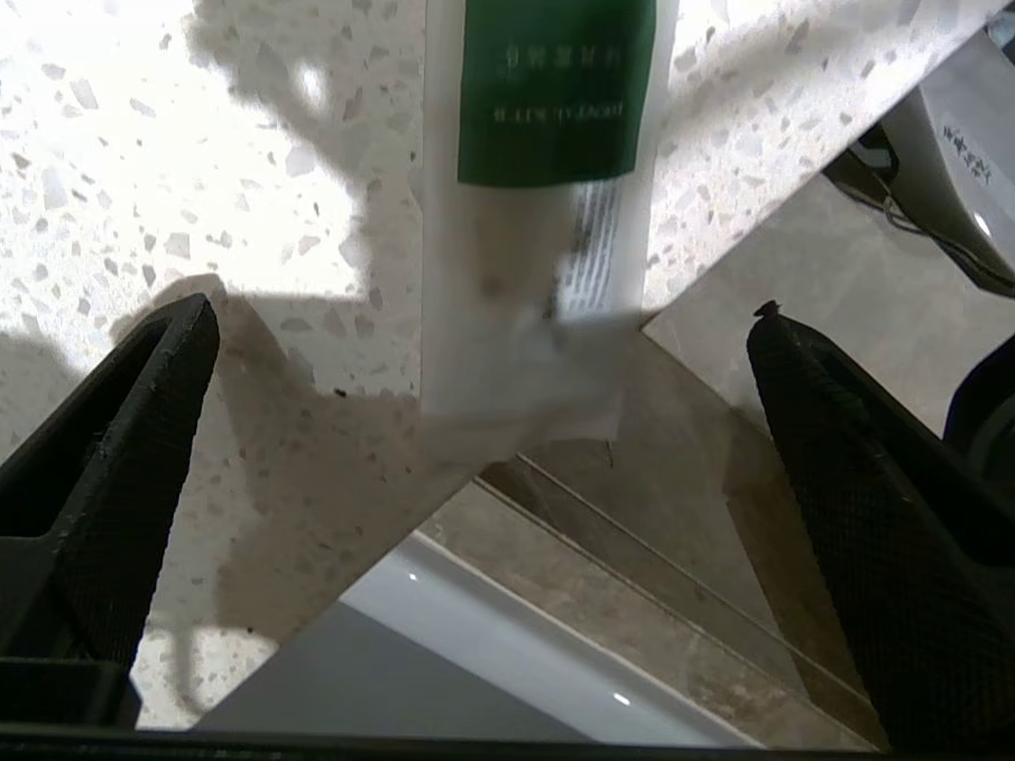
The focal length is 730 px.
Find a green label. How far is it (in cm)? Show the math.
Location: (543, 178)
Edge pixels: (462, 75), (647, 81)
Size in pixels = √((647 − 462)² + (81 − 75)²) = 185 px
Actual size ≈ 2.6 cm
Depth = focal length × actual size ÷ size in pixels = 730 × 2.6 ÷ 185 = 10.3 cm
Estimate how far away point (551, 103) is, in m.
0.100
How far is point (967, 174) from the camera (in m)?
0.699
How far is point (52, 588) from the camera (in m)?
0.072
